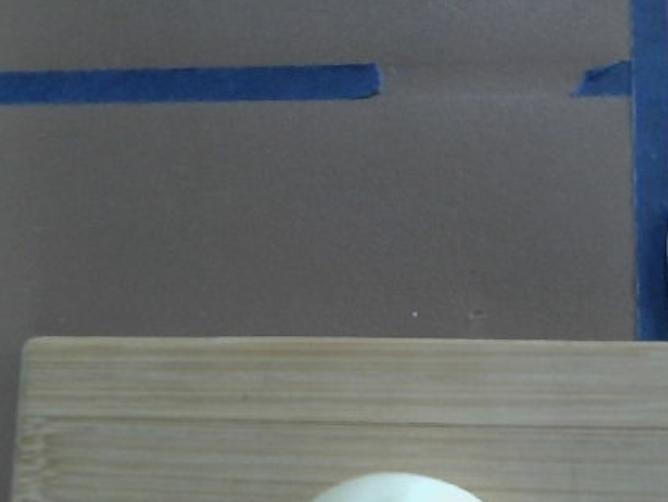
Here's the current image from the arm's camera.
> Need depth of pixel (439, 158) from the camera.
I'd estimate 199 mm.
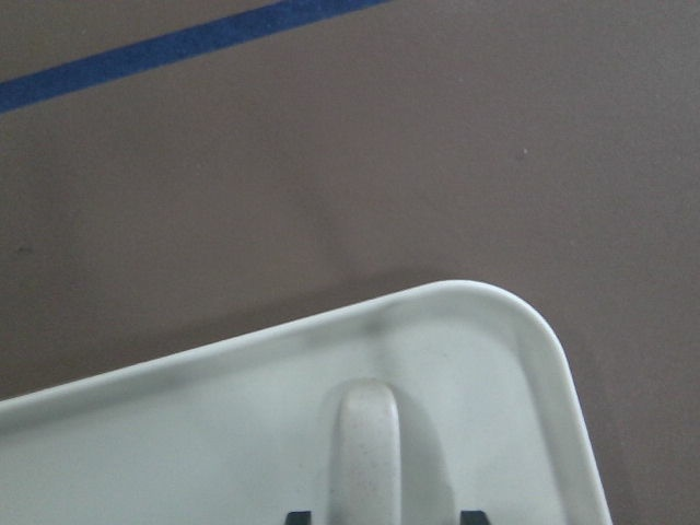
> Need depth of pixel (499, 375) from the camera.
I'd estimate 162 mm.
